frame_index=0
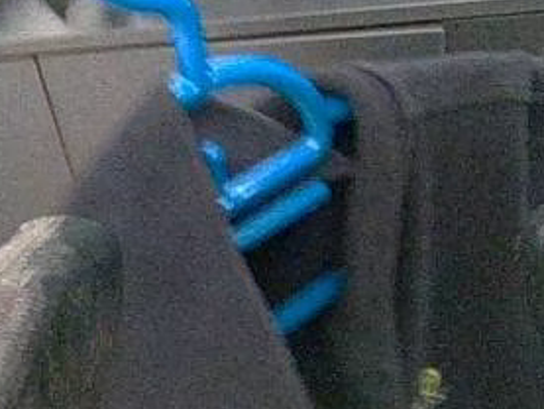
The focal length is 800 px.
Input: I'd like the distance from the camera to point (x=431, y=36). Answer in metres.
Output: About 0.702 meters
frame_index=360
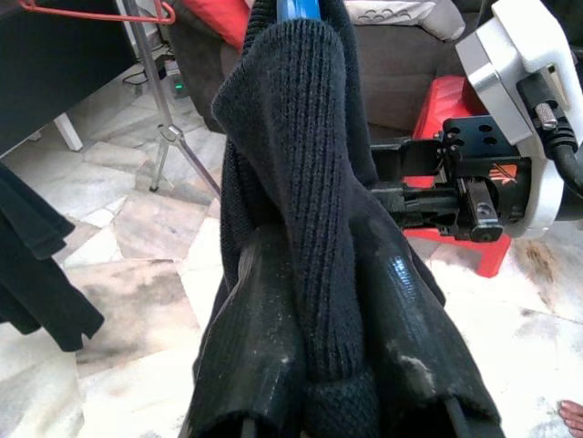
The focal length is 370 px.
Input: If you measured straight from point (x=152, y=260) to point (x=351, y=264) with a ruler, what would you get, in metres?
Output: About 1.159 meters
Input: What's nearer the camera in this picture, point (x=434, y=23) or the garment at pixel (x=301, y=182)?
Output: The garment at pixel (x=301, y=182)
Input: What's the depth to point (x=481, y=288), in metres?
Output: About 1.041 meters
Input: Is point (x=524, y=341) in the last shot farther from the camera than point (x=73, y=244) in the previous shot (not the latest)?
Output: Yes
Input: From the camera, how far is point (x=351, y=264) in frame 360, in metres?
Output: About 0.061 meters
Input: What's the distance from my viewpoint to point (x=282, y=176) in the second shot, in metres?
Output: About 0.063 meters
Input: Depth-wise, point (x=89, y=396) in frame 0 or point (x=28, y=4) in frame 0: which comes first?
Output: Point (x=89, y=396) in frame 0
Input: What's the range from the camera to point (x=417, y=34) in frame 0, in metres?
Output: About 0.702 meters
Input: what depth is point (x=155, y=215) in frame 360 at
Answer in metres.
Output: About 1.247 meters
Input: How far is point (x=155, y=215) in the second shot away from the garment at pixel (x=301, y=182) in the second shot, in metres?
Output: About 1.278 meters
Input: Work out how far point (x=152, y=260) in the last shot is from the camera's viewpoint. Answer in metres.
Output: About 1.124 meters
